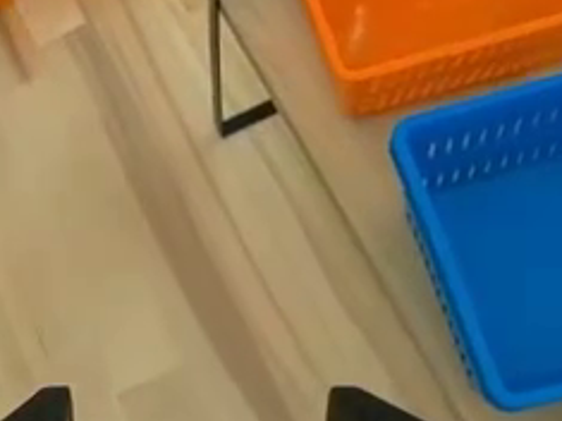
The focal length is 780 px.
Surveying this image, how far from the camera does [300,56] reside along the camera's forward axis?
401 millimetres

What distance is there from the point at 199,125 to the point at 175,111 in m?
0.02

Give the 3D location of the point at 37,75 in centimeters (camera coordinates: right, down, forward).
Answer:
(-18.2, -10.1, 56.9)

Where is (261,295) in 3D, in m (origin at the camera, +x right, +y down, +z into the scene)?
(-0.014, 0.055, 0.509)

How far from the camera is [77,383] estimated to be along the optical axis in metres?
0.48

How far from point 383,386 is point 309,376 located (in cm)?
4.5

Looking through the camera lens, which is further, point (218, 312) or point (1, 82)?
point (1, 82)

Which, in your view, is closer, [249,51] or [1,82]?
[249,51]

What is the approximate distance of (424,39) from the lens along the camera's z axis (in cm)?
40.1

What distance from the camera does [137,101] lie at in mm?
562

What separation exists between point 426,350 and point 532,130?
100mm

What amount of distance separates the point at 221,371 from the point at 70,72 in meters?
0.25

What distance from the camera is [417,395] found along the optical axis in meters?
0.49

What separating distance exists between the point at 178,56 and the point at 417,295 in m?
0.30

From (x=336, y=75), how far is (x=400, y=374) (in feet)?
0.75

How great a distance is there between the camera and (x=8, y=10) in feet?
1.94

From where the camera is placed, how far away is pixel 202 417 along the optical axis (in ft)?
1.56

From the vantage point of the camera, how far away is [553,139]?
354mm

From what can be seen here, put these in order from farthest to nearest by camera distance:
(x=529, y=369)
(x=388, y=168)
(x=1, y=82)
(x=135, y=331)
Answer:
1. (x=1, y=82)
2. (x=135, y=331)
3. (x=388, y=168)
4. (x=529, y=369)

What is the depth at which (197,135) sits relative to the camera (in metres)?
0.55

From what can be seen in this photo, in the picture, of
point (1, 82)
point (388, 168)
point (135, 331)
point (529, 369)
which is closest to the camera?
point (529, 369)

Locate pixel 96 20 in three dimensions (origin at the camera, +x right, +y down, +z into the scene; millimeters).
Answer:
(-140, -143, 588)

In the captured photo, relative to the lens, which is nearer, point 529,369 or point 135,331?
point 529,369
